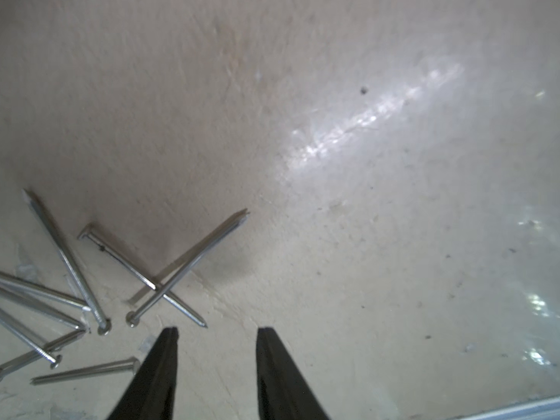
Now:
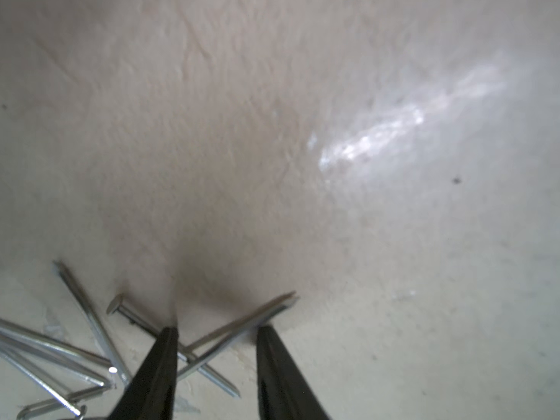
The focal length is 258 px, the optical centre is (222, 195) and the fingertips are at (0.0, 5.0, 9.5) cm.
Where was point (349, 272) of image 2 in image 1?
[290, 185]
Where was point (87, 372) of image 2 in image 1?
[61, 316]
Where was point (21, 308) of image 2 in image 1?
out of view
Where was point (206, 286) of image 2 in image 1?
[168, 208]
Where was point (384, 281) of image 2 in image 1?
[319, 192]
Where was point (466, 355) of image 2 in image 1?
[391, 263]
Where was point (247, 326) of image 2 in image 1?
[207, 248]
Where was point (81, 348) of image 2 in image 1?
[55, 289]
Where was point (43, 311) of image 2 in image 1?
[15, 249]
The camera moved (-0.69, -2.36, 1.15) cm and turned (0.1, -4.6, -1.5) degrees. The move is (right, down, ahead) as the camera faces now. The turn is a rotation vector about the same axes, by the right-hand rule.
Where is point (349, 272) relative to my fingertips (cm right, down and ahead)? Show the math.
Match in image 1: (290, 185)
Lens distortion: small
Corrected for the turn = (290, 185) rotated by (-0.1, 4.6, 1.5) degrees = (313, 187)
Parallax in y = 187 - 272 = -85 px
Pixels from centre = 187 - 195 = -8 px
Depth = (focal length * move down - pixels from centre * move ahead) / parallax = (258 * (-2.36) - (-8) * 1.15) / (-85) = (-608.88 - (-9.2)) / (-85) = -599.68 / (-85) = 7.1 cm
Right of the camera = (x - centre x) * depth / focal length = (349 - 222) * 7.1 / 258 = 3.5 cm
Down from the camera = (y - centre y) * depth / focal length = (272 - 195) * 7.1 / 258 = 2.1 cm
From the fingertips = (right, down, depth) - fingertips = (3.5, 2.1, 7.1) - (0.0, 5.0, 9.5) = (3.5, -2.9, -2.4) cm
Is that point where the fingertips would close? no
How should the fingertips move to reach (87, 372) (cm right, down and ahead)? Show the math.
Match in image 1: (61, 316)
Lens distortion: small
Corrected for the turn = (61, 316) rotated by (-0.1, 4.6, 1.5) degrees = (85, 307)
Parallax in y = 307 - 372 = -65 px
Pixels from centre = 307 - 195 = 112 px
Depth = (focal length * move down - pixels from centre * move ahead) / parallax = (258 * (-2.36) - 112 * 1.15) / (-65) = (-608.88 - 128.8) / (-65) = -737.68 / (-65) = 11.3 cm
Right of the camera ≈ -5.9 cm
Down from the camera ≈ 7.3 cm
From the fingertips = (right, down, depth) - fingertips = (-5.9, 7.3, 11.3) - (0.0, 5.0, 9.5) = (-5.9, 2.3, 1.8) cm
Is that point where the fingertips would close? no
